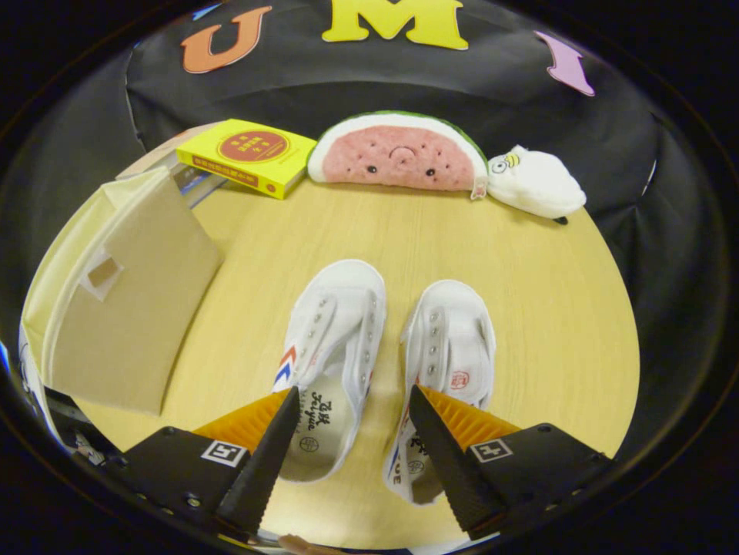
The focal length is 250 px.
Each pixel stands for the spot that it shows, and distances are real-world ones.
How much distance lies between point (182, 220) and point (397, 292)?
25.2cm

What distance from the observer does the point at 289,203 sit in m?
0.378

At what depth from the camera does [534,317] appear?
0.250m

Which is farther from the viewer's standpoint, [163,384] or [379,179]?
[379,179]

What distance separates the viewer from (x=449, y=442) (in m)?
0.077

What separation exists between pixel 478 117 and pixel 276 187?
21.49 inches

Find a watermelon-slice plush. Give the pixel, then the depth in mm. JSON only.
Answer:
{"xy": [399, 155], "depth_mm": 329}

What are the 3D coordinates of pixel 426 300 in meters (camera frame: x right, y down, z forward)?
(0.052, 0.024, 0.223)

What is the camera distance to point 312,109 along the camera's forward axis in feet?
1.668

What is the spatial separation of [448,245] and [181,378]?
38.2cm

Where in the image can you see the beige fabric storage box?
[122, 307]

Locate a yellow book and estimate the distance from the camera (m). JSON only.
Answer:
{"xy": [244, 155], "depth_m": 0.350}

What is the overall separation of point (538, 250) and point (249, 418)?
0.420m

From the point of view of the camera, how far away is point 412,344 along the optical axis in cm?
20.1

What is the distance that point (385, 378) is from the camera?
0.211m

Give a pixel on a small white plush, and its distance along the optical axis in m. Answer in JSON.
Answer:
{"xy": [536, 183], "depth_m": 0.311}

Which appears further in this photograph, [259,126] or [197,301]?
[259,126]

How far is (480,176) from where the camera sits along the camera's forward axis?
356 mm

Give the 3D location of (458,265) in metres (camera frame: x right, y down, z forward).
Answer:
(0.112, -0.018, 0.299)

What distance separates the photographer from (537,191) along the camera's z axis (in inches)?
12.45

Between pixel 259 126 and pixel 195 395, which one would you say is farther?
pixel 259 126
